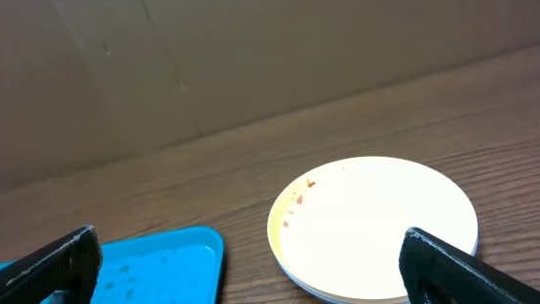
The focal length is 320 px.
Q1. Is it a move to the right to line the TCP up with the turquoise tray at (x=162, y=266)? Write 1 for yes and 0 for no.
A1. 0

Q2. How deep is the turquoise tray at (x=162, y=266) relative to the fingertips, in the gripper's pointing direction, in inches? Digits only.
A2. 7.3

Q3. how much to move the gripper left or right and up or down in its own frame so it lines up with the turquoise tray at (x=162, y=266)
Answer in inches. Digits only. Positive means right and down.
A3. (-3.9, 8.7)

